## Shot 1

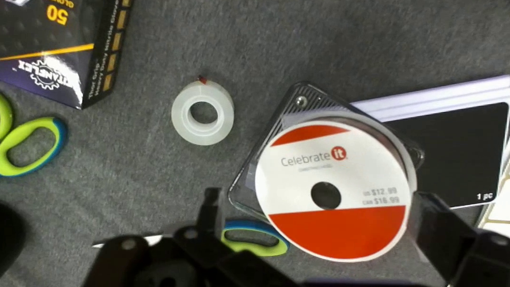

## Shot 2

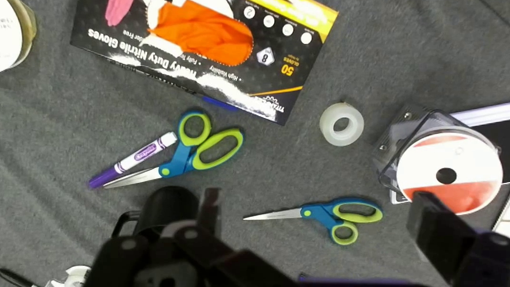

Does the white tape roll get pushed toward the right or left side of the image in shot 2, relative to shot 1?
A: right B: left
A
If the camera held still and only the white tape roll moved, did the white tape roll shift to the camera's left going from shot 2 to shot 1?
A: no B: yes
B
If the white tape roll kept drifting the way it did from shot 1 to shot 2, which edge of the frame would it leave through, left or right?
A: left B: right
B
